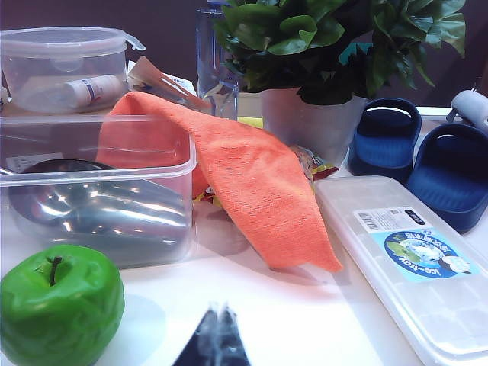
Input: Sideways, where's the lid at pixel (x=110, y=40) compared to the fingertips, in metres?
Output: 0.165 metres to the left
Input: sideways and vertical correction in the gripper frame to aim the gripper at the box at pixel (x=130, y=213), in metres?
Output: 0.095 metres to the left, 0.095 metres down
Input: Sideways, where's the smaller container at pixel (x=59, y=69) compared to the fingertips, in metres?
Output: 0.215 metres to the left
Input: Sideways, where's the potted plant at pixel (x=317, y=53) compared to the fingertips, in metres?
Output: 0.072 metres to the right
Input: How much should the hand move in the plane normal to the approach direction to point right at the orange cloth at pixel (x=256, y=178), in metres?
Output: 0.012 metres to the right, 0.088 metres down
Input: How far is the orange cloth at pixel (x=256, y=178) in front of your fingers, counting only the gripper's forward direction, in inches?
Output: 8.7 inches
